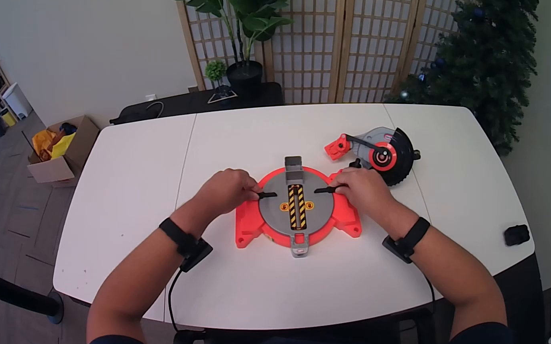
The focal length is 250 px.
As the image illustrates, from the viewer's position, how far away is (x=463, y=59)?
68.1 cm

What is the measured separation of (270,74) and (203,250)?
112.8cm

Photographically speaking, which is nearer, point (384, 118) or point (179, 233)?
point (179, 233)

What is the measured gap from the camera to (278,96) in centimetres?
131.5

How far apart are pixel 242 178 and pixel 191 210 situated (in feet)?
0.36

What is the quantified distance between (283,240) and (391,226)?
0.20 meters

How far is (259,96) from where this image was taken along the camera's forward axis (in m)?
1.24

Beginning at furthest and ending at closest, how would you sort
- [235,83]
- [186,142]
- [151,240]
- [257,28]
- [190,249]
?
[235,83]
[257,28]
[186,142]
[190,249]
[151,240]

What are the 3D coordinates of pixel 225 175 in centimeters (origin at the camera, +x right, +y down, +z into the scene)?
(-8.8, 0.7, 42.5)

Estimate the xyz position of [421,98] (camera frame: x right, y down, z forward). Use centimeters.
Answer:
(72.9, -36.4, 102.9)

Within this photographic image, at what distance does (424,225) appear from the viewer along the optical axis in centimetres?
35.0

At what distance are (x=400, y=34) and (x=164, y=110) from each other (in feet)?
4.53

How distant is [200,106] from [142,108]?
418 mm

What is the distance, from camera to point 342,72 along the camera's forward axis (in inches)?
49.77

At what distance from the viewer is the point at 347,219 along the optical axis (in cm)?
47.2

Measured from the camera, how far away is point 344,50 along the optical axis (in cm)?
115.3

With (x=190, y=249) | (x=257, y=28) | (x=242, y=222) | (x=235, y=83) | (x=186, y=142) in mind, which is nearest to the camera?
(x=190, y=249)

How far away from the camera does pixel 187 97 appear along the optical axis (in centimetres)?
127.4

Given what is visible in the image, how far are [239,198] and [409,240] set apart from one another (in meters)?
0.30

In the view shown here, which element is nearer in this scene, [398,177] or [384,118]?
[398,177]

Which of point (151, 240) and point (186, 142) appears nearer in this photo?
point (151, 240)

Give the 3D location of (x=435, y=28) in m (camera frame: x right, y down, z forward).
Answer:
(0.909, -0.813, 0.993)

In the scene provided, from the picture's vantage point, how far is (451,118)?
689 mm
